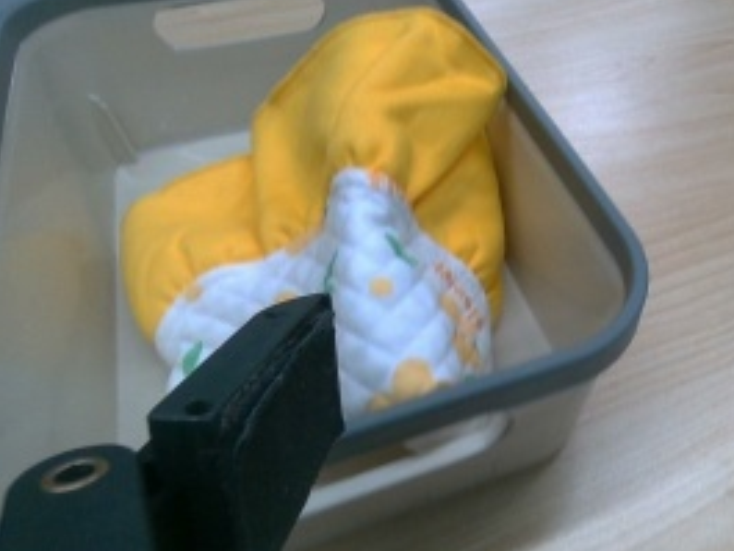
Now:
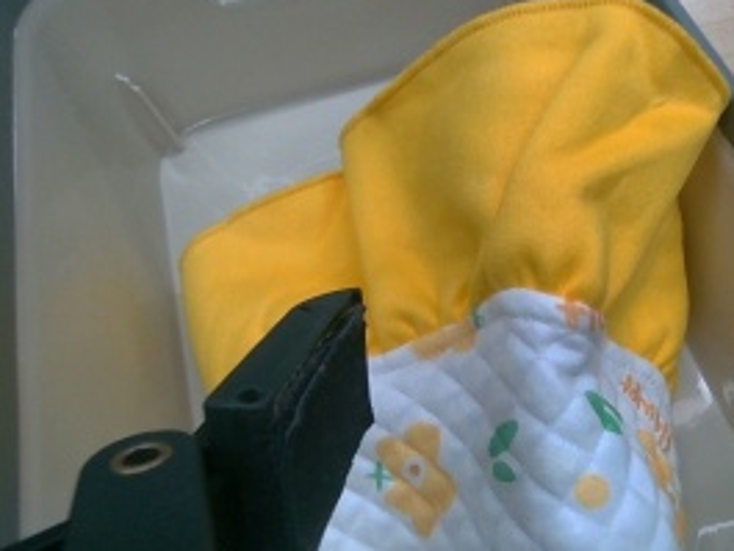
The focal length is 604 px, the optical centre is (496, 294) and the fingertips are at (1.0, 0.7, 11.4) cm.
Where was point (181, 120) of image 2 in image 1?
[138, 141]
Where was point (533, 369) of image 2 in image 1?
[349, 218]
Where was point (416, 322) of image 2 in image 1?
[290, 232]
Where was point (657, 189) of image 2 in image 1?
[451, 127]
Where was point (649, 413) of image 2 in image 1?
[459, 295]
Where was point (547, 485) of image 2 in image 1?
[351, 284]
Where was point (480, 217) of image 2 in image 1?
[326, 137]
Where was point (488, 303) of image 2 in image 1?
[330, 190]
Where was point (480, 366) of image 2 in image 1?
[325, 239]
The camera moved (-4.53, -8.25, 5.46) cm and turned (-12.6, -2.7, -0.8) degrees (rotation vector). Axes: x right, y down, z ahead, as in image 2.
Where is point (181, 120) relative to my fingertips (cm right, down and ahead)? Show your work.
Match in image 1: (138, 141)
Lens distortion: small
Corrected for the turn = (138, 141) rotated by (12.6, 2.7, 0.8) degrees = (150, -10)
Parallax in y = -10 - 120 = -130 px
Pixels from centre = -10 - 294 = -304 px
Depth = (focal length * move down - pixels from centre * move ahead) / parallax = (604 * (-8.25) - (-304) * 5.46) / (-130) = (-4983 - (-1659.84)) / (-130) = -3323.16 / (-130) = 25.6 cm
Right of the camera = (x - centre x) * depth / focal length = (181 - 496) * 25.6 / 604 = -13.4 cm
Down from the camera = (y - centre y) * depth / focal length = (120 - 294) * 25.6 / 604 = -7.4 cm
Offset = (right, down, depth) - fingertips = (-13.4, -7.4, 25.6) - (1.0, 0.7, 11.4) = (-14.4, -8.1, 14.2) cm
Between the fingers? no
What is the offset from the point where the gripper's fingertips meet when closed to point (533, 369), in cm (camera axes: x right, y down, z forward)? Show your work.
Match in image 1: (349, 218)
Lens distortion: small
Corrected for the turn = (349, 218) rotated by (12.6, 2.7, 0.8) degrees = (374, 76)
Parallax in y = 76 - 369 = -293 px
Pixels from centre = 76 - 294 = -218 px
Depth = (focal length * move down - pixels from centre * move ahead) / parallax = (604 * (-8.25) - (-218) * 5.46) / (-293) = (-4983 - (-1190.28)) / (-293) = -3792.72 / (-293) = 12.9 cm
Right of the camera = (x - centre x) * depth / focal length = (533 - 496) * 12.9 / 604 = 0.8 cm
Down from the camera = (y - centre y) * depth / focal length = (369 - 294) * 12.9 / 604 = 1.6 cm
Offset = (right, down, depth) - fingertips = (0.8, 1.6, 12.9) - (1.0, 0.7, 11.4) = (-0.2, 0.9, 1.5) cm
Between the fingers? maybe
